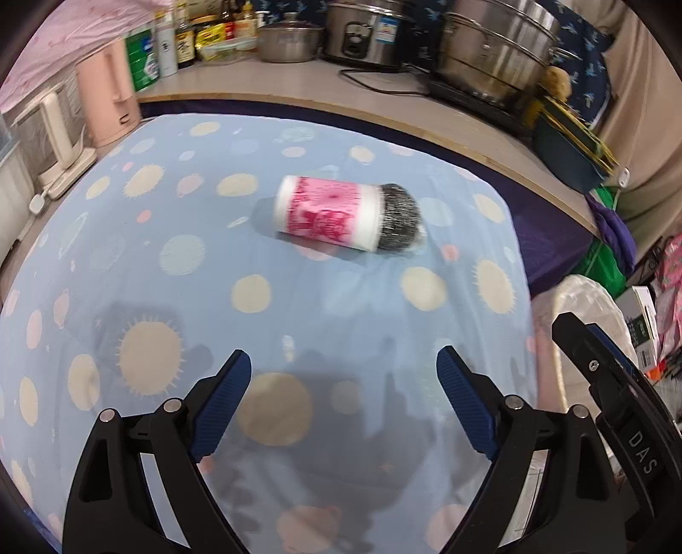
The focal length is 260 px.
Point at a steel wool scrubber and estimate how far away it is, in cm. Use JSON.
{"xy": [399, 222], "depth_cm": 21.4}
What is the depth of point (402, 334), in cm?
20.4
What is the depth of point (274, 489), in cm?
12.8
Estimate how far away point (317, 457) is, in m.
0.14
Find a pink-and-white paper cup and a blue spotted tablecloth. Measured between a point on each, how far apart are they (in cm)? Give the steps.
Pink-and-white paper cup: pixel (328, 213), depth ≈ 19.7 cm
Blue spotted tablecloth: pixel (171, 277), depth ≈ 19.5 cm
Gap across the image ≈ 14.8 cm
Depth gap = 19.7 - 19.5 = 0.2 cm
Distance = √(gap across the image² + depth gap²) = √(14.8² + 0.2²) = 14.8 cm
